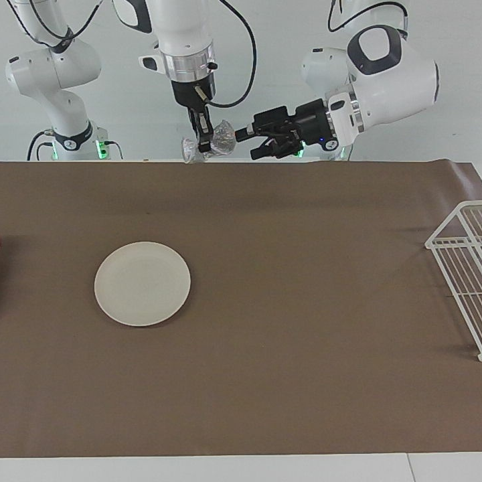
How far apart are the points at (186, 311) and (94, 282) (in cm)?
23.1
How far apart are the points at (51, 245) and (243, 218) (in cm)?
51.0
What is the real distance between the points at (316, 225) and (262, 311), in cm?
30.5
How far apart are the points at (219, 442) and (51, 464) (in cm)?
32.0
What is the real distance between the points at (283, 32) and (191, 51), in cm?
112.9
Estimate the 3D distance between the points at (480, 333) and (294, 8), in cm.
123.7
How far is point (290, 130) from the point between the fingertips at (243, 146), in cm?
9.9
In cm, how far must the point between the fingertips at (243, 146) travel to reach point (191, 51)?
22.5
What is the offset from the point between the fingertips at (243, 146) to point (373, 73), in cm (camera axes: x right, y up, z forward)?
20.7, 9.6, -11.6
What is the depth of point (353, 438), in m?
0.80
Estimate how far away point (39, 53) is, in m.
1.08
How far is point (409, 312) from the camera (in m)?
0.96
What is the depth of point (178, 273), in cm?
100.6
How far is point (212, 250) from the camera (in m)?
1.06
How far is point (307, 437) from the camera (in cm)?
80.4
